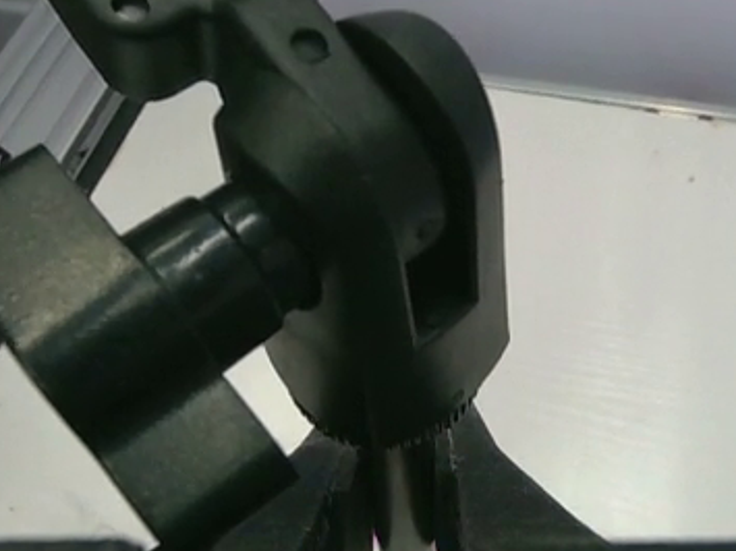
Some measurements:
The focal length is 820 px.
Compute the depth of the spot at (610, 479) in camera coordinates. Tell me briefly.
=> Roughly 369 millimetres from the viewpoint.
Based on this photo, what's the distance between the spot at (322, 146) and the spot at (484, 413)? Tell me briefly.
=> 323 millimetres or so.
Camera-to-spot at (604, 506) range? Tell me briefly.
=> Its depth is about 362 millimetres.
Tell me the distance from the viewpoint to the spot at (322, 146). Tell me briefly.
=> Roughly 91 millimetres from the viewpoint.
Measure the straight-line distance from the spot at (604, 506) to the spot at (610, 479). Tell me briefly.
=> I get 13 millimetres.
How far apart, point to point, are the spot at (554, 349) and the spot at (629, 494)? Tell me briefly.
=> That's roughly 82 millimetres.
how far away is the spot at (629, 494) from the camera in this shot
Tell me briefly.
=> Looks like 364 millimetres.
